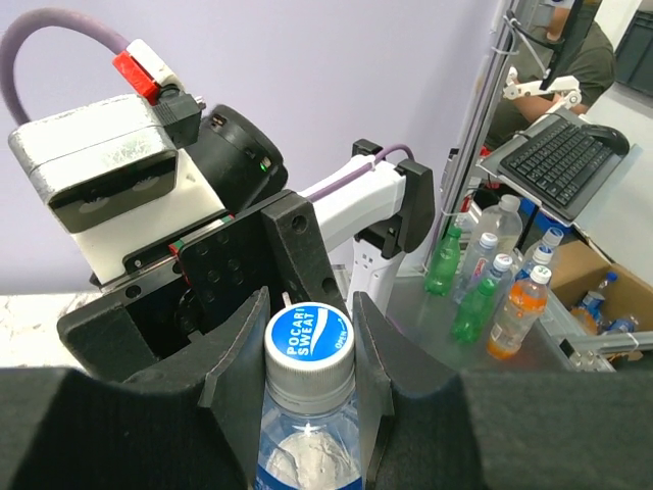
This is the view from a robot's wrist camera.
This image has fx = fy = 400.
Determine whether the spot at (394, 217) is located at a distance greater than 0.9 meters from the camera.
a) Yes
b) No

b) No

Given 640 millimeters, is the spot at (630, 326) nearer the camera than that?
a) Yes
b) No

b) No

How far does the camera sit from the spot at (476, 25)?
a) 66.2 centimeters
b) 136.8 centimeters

a) 66.2 centimeters

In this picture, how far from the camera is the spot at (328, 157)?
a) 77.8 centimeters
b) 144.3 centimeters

a) 77.8 centimeters

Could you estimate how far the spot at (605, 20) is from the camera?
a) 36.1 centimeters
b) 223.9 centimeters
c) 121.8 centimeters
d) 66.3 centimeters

b) 223.9 centimeters

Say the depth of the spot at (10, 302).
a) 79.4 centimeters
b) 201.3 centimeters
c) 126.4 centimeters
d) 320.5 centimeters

a) 79.4 centimeters

